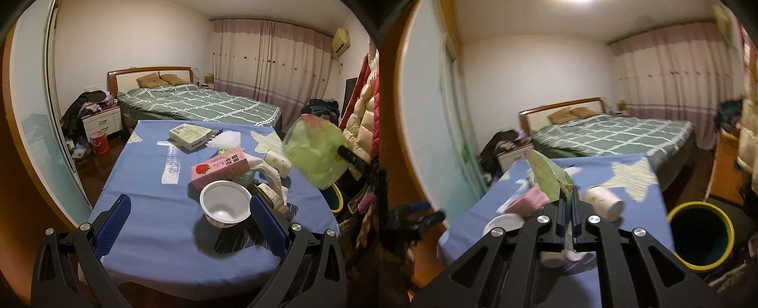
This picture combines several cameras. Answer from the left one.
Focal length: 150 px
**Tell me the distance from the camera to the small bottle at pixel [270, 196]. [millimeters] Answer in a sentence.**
Along the camera's viewing axis, the small bottle at pixel [270, 196] is 246 mm out.

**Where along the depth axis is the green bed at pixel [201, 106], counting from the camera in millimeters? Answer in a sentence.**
The green bed at pixel [201, 106] sits 1572 mm from the camera.

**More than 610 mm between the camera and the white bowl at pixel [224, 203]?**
No

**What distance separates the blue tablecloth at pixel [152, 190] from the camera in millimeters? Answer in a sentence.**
Relative to the camera, the blue tablecloth at pixel [152, 190] sits at a depth of 315 mm.

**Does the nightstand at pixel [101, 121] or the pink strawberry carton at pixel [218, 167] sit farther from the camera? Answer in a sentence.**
Seen from the camera, of the nightstand at pixel [101, 121] and the pink strawberry carton at pixel [218, 167] the further one is the nightstand.

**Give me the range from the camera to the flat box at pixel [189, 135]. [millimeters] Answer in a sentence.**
The flat box at pixel [189, 135] sits 472 mm from the camera.

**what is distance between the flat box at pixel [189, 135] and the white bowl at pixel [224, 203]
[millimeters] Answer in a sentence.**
The vector from the flat box at pixel [189, 135] to the white bowl at pixel [224, 203] has a length of 263 mm.

